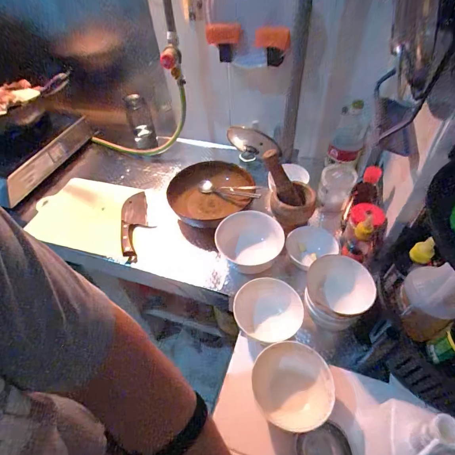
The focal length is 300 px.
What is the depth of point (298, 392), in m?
0.46
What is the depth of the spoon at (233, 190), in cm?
77.5
